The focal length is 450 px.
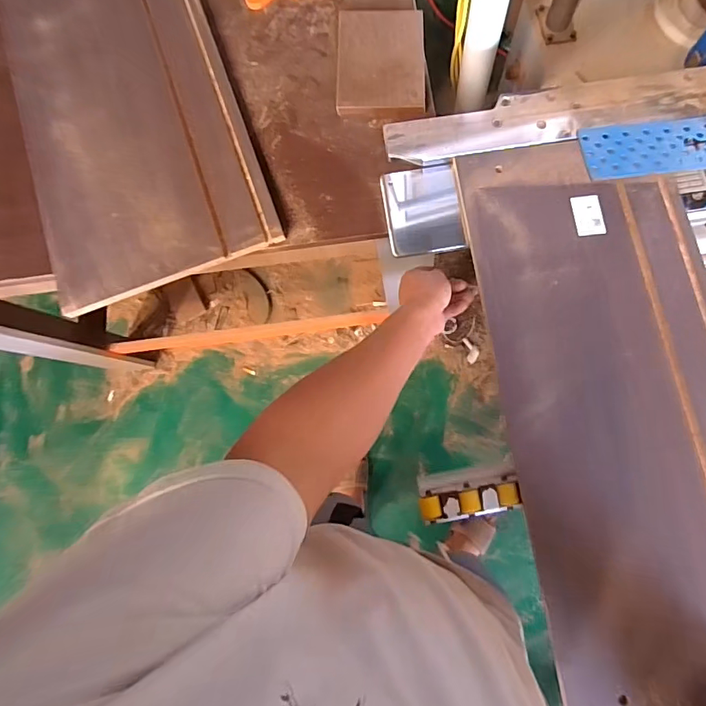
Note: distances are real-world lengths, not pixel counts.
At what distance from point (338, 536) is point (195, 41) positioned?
792 millimetres

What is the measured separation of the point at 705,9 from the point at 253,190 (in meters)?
1.172

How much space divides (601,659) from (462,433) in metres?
0.911

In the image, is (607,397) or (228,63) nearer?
(607,397)

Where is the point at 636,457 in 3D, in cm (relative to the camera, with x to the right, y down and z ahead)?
(35.2, 12.6, 53.2)

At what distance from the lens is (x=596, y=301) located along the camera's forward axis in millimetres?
575

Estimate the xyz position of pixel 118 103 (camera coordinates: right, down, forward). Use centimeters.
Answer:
(-36.1, -39.8, 72.2)

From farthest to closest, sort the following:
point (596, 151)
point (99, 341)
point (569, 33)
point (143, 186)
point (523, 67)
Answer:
point (99, 341), point (523, 67), point (569, 33), point (143, 186), point (596, 151)

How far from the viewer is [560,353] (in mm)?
569

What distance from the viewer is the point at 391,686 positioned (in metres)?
0.306

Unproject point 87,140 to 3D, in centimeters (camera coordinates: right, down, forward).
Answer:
(-39.2, -32.6, 70.6)

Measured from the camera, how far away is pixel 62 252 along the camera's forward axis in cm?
68.5

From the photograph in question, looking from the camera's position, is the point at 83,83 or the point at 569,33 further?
the point at 569,33

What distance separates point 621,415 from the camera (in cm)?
54.8

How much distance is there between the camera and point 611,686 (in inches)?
20.23

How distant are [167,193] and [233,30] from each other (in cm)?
32.6

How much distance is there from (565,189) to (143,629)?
65.1cm

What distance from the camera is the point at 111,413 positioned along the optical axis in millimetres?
1562

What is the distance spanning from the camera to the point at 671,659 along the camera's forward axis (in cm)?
50.3

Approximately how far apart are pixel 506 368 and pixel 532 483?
14.4cm

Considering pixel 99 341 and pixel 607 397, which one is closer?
pixel 607 397

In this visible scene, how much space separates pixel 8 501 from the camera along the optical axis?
160.5 centimetres

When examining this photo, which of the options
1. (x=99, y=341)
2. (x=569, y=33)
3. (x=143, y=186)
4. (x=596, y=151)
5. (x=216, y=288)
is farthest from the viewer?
(x=216, y=288)
